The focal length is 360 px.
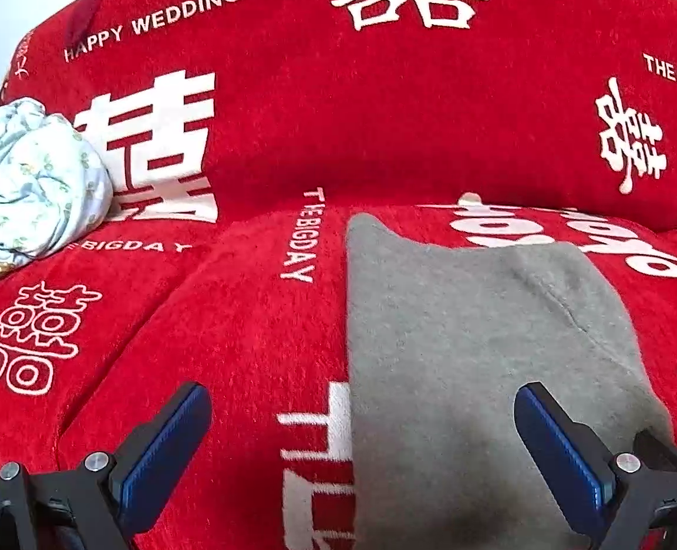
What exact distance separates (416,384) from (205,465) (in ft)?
0.483

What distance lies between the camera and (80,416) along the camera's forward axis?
0.242m

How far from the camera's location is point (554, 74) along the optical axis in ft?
1.483

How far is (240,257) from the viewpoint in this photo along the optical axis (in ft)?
1.400

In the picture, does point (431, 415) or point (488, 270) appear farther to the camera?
point (488, 270)

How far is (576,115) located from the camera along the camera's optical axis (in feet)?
1.501

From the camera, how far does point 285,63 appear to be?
52.3 centimetres

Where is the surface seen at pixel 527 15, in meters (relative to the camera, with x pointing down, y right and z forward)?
(-0.443, 0.310, 0.433)

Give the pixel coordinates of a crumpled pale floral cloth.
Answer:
[0, 208]

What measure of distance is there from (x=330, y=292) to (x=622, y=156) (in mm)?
553

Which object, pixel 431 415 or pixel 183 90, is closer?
pixel 431 415

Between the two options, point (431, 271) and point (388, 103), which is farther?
point (388, 103)

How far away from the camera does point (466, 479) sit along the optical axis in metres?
0.136

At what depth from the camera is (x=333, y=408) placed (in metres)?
0.229

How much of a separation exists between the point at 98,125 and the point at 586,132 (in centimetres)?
90.3

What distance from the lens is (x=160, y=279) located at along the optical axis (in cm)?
42.2

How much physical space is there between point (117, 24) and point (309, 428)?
811 millimetres

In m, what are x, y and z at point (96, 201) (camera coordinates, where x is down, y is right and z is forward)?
(-0.130, -0.427, 0.524)
